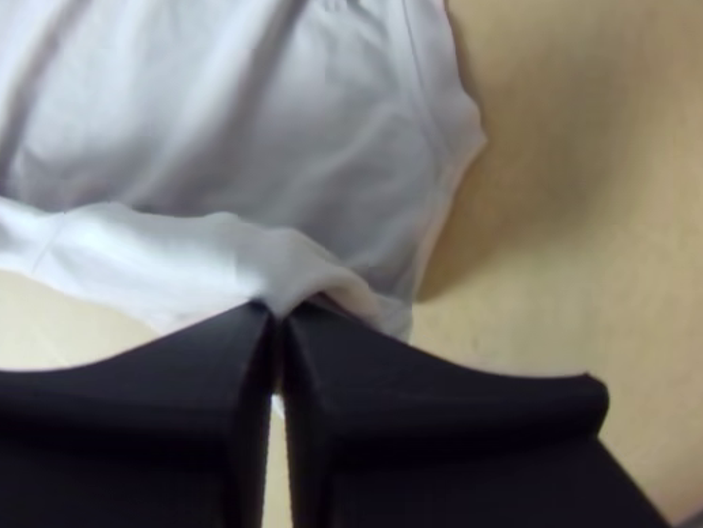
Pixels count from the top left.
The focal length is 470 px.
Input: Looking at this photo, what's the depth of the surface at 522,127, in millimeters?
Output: 200 mm
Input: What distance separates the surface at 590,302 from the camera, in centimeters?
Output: 21.7 cm
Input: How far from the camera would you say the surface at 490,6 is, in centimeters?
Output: 18.7 cm
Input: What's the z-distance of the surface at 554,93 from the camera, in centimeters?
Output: 19.4 cm
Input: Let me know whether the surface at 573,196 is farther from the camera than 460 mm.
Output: No
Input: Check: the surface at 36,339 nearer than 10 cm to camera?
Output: No
